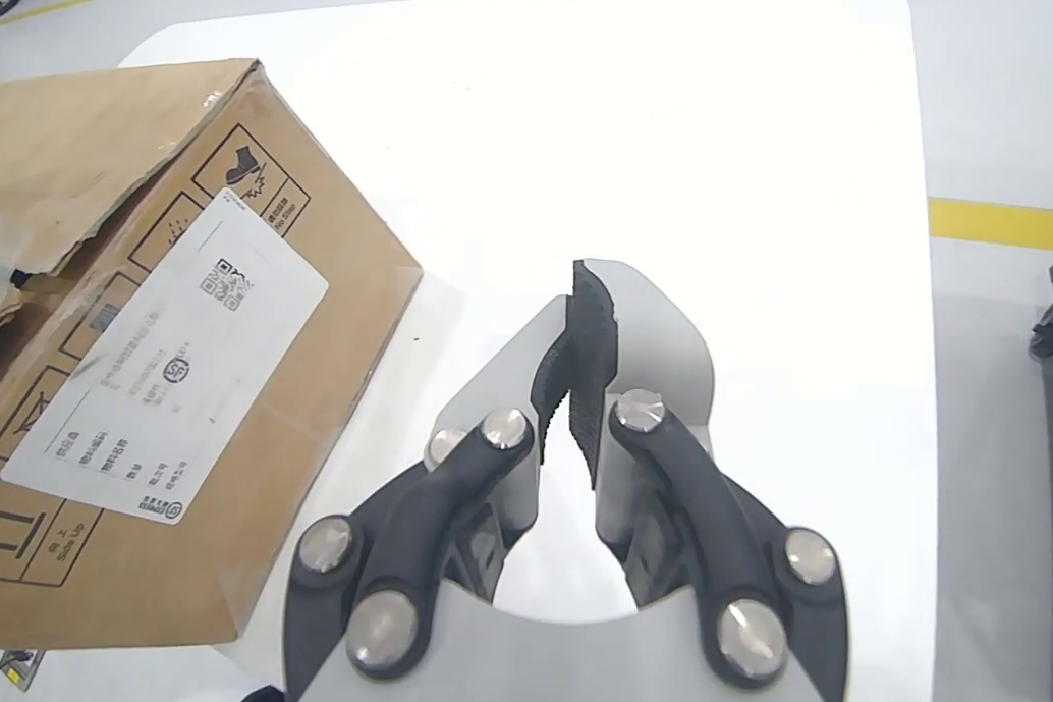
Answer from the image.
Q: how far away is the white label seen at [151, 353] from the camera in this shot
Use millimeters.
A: The white label seen at [151, 353] sits about 188 millimeters away.
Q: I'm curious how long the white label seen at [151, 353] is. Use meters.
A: I make the white label seen at [151, 353] about 0.131 meters.
